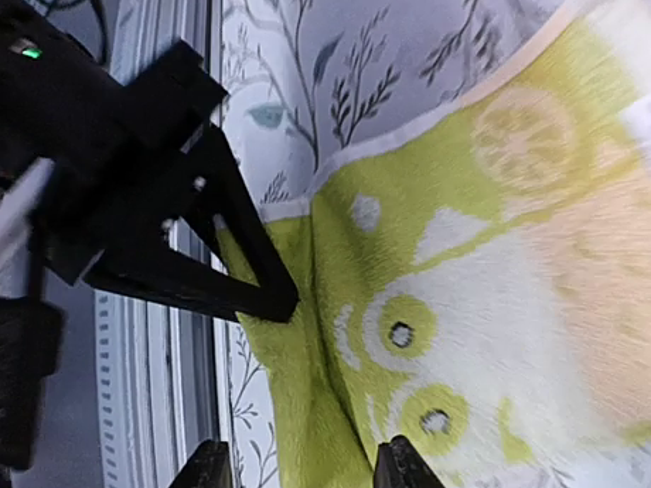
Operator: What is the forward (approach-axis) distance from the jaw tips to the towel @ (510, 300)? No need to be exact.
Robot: ~7 cm
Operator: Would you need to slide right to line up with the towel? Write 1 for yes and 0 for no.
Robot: 1
